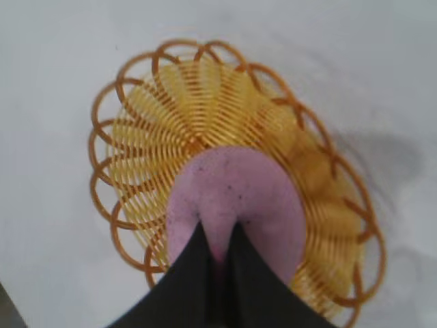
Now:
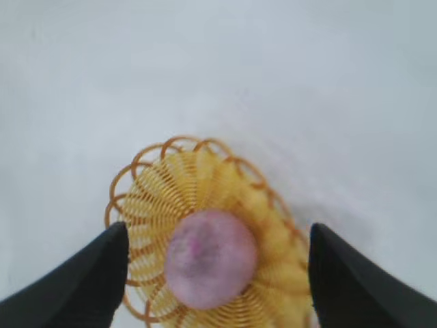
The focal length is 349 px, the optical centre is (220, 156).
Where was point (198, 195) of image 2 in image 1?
[205, 119]
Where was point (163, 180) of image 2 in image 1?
[159, 101]
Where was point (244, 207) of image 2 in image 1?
[266, 130]
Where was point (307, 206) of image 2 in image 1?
[349, 126]
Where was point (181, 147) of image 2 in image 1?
[178, 57]
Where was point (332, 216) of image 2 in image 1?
[384, 138]
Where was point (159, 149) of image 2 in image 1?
[149, 59]
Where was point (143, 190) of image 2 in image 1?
[135, 114]
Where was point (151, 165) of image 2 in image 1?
[142, 82]
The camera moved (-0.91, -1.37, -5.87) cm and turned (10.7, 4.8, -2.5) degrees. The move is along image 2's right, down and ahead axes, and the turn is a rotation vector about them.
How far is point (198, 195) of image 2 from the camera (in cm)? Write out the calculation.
In image 1: (205, 119)
Lens distortion: small
With the camera's turn undone = (205, 119) rotated by (-10.7, -4.8, 2.5) degrees = (176, 183)
Disparity in x = 176 − 198 = -22 px
Pixels from centre = 176 − 220 = -44 px
Depth = (focal length × move right − pixels from centre × move ahead) / disparity = (349 × (-0.91) − (-44) × (-5.87)) / (-22) = (-317.59 − 258.28) / (-22) = -575.87 / (-22) = 26.2 cm
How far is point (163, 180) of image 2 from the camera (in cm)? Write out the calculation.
In image 1: (159, 101)
Lens distortion: small
With the camera's turn undone = (159, 101) rotated by (-10.7, -4.8, 2.5) degrees = (130, 163)
Disparity in x = 130 − 163 = -33 px
Pixels from centre = 130 − 220 = -90 px
Depth = (focal length × move right − pixels from centre × move ahead) / disparity = (349 × (-0.91) − (-90) × (-5.87)) / (-33) = (-317.59 − 528.3) / (-33) = -845.89 / (-33) = 25.6 cm
